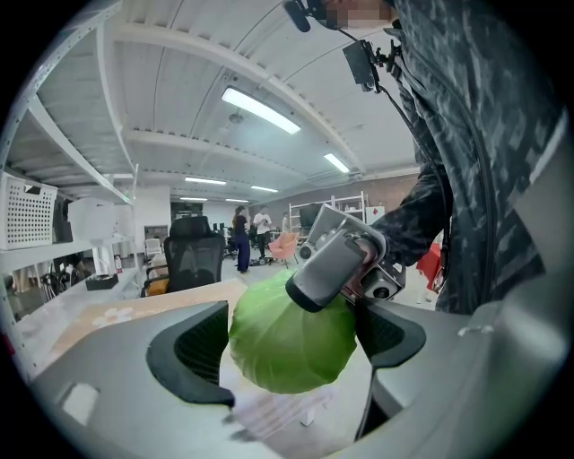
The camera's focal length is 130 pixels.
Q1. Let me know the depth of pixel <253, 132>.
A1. 223 cm

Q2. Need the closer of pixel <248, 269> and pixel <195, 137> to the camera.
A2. pixel <195, 137>

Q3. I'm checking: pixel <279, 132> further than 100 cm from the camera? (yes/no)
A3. yes

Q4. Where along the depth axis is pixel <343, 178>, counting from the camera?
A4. 415 cm

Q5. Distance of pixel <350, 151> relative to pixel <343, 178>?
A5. 143 cm

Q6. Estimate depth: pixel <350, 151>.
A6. 277 cm

